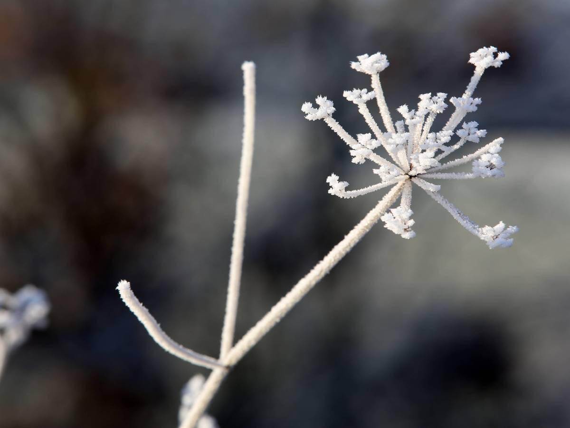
[request] Depth comparison between the spot at pixel (14, 309) and the spot at pixel (486, 59): which is farther?
[reply] spot at pixel (14, 309)
[request] Estimate how far from the lens the thin side branch located at (240, 210) is. Measure in millimetres. Leave out the unit.
[reply] 186
[request] depth of the slender curved branch located at (160, 333)
Measure in millimetres. Leave out the unit.
[reply] 179
[request] How much is the distance from the slender curved branch located at (160, 333) to the thin side branch located at (240, 210) (millimetres)? Leave out the unit.
[reply] 37
